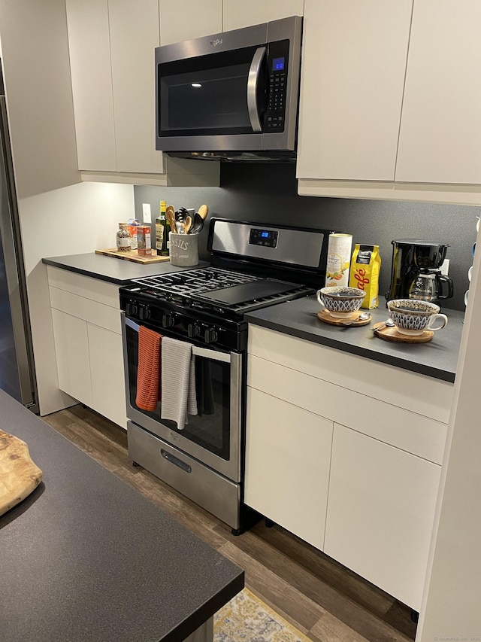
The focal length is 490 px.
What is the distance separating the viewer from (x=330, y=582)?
6.00ft

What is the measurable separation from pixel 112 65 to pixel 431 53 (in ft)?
5.27

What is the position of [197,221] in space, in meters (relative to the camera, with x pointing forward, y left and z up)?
(2.56, 0.22, 0.51)

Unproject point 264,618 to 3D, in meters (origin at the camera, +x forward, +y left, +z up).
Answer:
(1.69, -0.08, -1.01)

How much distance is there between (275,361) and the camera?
1759mm

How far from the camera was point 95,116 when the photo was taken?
2.59 meters

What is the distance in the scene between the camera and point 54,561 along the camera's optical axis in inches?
26.9

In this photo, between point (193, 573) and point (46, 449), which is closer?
point (193, 573)

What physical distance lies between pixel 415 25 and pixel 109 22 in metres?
1.57

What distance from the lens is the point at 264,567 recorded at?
1.89 metres

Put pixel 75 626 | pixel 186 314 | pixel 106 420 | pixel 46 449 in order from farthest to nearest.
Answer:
1. pixel 106 420
2. pixel 186 314
3. pixel 46 449
4. pixel 75 626

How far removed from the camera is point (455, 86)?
139cm

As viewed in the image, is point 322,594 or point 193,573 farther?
point 322,594

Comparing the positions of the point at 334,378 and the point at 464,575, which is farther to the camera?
the point at 334,378

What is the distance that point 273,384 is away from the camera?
5.86 feet

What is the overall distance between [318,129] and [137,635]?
5.19 feet

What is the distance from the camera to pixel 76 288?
263cm

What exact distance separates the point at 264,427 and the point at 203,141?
3.84ft

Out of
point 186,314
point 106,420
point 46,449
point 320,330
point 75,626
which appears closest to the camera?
point 75,626

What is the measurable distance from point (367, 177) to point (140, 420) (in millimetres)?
1509

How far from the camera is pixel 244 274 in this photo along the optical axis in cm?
244

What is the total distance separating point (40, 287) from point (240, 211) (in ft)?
4.05

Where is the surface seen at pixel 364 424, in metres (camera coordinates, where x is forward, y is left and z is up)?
(1.55, -0.39, -0.32)
